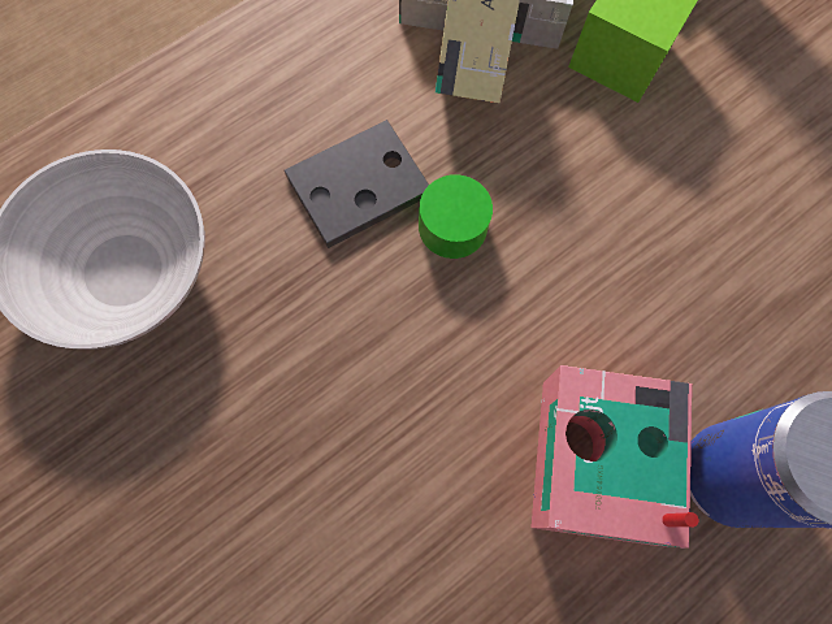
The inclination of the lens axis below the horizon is 73 degrees.
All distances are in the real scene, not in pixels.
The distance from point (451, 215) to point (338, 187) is 87 mm.
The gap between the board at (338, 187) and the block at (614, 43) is 149 mm.
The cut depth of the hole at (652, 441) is 17 mm.
